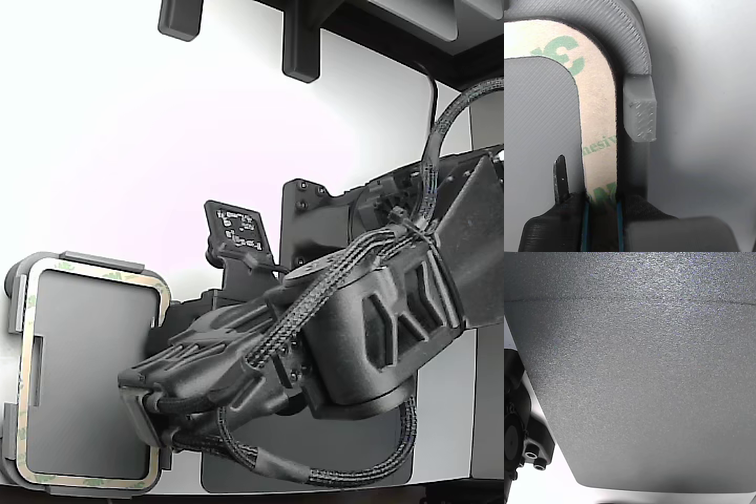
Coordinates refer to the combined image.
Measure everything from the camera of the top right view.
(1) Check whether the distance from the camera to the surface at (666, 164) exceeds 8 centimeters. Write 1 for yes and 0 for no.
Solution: 1
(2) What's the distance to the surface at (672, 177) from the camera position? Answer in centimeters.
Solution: Approximately 19.0 centimeters.
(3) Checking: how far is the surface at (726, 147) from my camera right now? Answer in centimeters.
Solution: Approximately 18.3 centimeters.
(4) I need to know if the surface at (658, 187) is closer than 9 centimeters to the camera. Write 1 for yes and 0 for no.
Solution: 0
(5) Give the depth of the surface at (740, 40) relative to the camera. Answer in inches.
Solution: Approximately 6.2 inches.
